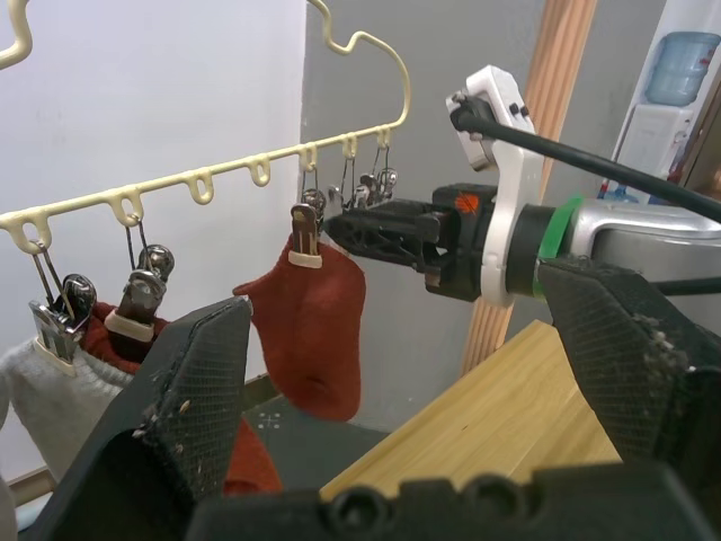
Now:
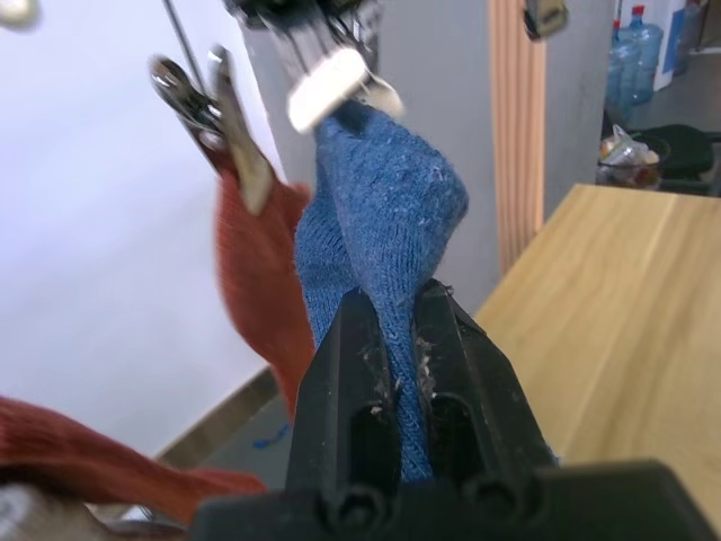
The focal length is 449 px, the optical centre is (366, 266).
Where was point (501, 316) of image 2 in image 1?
[454, 405]
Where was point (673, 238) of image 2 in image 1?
hidden
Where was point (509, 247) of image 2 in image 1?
[473, 353]
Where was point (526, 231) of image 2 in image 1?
[489, 345]
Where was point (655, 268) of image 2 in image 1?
[575, 403]
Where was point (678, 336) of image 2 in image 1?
[578, 458]
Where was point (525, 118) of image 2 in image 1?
hidden
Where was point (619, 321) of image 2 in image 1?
[539, 435]
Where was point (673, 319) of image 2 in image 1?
[578, 444]
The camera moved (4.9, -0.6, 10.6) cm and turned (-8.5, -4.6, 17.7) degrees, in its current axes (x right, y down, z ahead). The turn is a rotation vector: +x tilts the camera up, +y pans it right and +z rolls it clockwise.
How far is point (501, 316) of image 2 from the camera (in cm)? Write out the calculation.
In image 1: (454, 405)
Lens distortion: small
Corrected for the turn = (454, 405) rotated by (8.5, 4.6, -17.7) degrees = (516, 300)
Disparity in y = 300 - 316 = -16 px
Pixels from centre = 300 - 266 = 34 px
Depth = (focal length * move down - pixels from centre * move ahead) / disparity = (449 * (-0.6) - 34 * 10.6) / (-16) = (-269.4 - 360.4) / (-16) = -629.8 / (-16) = 39.4 cm
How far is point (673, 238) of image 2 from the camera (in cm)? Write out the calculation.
In image 1: hidden, so can't triangulate
Depth ≈ 45.4 cm
